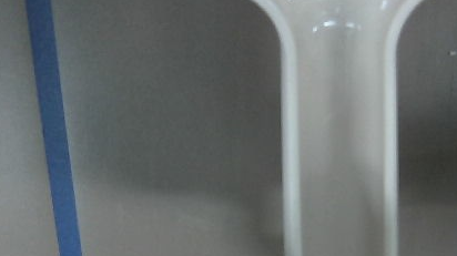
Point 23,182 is 0 mm above the tabletop.
